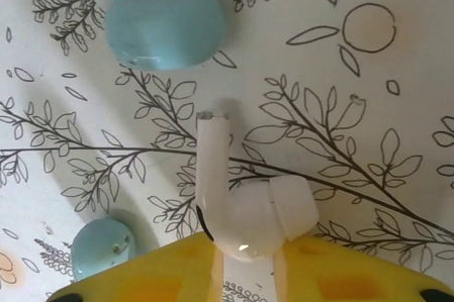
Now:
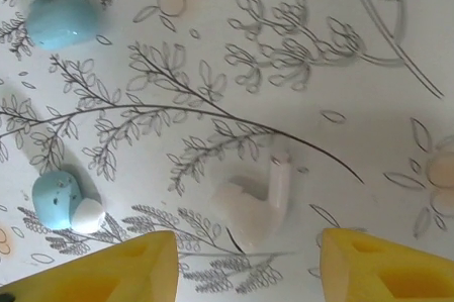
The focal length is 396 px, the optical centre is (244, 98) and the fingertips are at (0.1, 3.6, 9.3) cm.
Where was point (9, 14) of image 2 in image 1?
out of view
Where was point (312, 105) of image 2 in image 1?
out of view
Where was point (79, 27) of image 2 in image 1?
[197, 48]
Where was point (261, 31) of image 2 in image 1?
out of view
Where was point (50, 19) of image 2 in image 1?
[153, 29]
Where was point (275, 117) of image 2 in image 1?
out of view
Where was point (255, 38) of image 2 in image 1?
out of view
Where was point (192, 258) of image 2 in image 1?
out of view
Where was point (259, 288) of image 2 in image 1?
out of view
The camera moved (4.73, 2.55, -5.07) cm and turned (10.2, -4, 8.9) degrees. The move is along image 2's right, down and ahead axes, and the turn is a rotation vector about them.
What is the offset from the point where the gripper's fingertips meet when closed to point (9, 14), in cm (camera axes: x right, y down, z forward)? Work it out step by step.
In image 1: out of view, so can't triangulate
Estimated depth: about 13.7 cm
Right of the camera = (x - centre x) * depth / focal length = (9 - 244) * 13.7 / 396 = -8.1 cm
Down from the camera = (y - centre y) * depth / focal length = (14 - 98) * 13.7 / 396 = -2.9 cm
From the fingertips = (right, down, depth) - fingertips = (-8.1, -2.9, 13.7) - (0.1, 3.6, 9.3) = (-8.2, -6.5, 4.4) cm
Is that point where the fingertips would close? no
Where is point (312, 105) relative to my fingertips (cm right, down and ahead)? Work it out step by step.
In image 1: out of view, so can't triangulate
Estimated depth: about 11.5 cm
Right of the camera = (x - centre x) * depth / focal length = (312 - 244) * 11.5 / 396 = 2.0 cm
Down from the camera = (y - centre y) * depth / focal length = (105 - 98) * 11.5 / 396 = 0.2 cm
From the fingertips = (right, down, depth) - fingertips = (2.0, 0.2, 11.5) - (0.1, 3.6, 9.3) = (1.9, -3.4, 2.2) cm
Is that point where the fingertips would close? no
